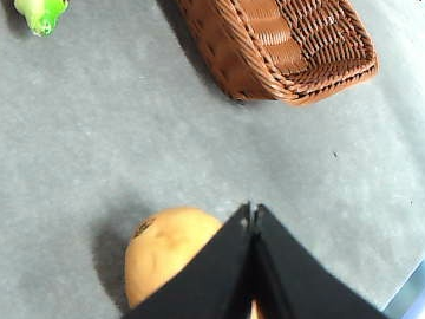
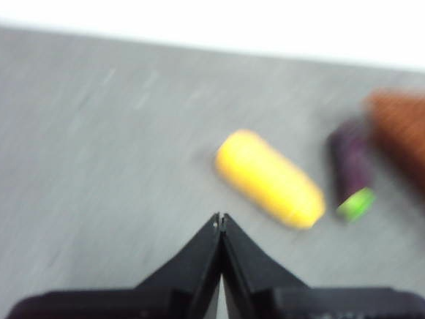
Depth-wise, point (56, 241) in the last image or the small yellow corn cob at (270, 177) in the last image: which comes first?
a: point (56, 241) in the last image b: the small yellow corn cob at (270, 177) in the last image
a: point (56, 241) in the last image
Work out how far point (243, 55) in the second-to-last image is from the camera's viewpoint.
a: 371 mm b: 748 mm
a: 371 mm
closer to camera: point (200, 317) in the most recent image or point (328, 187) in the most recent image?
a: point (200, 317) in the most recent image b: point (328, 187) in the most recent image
a: point (200, 317) in the most recent image
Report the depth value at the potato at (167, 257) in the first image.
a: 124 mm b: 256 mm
b: 256 mm
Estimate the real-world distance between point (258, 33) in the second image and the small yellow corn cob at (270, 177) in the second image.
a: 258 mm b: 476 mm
b: 476 mm
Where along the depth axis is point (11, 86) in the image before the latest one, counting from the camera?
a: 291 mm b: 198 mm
a: 291 mm
